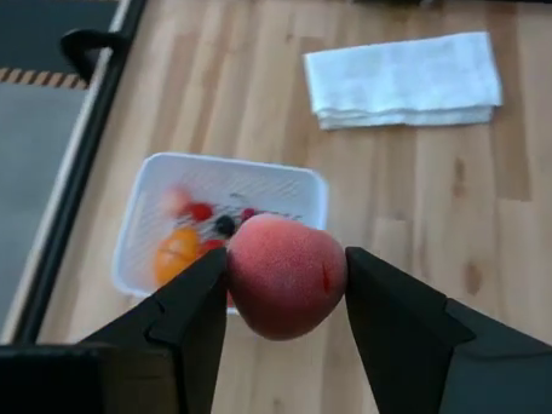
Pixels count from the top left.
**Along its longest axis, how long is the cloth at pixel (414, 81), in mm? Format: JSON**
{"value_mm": 239}

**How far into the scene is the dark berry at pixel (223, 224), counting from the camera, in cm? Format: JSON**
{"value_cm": 45.3}

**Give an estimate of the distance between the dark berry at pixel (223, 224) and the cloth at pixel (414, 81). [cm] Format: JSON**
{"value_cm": 30.6}

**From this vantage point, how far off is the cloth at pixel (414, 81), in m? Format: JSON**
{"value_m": 0.504}

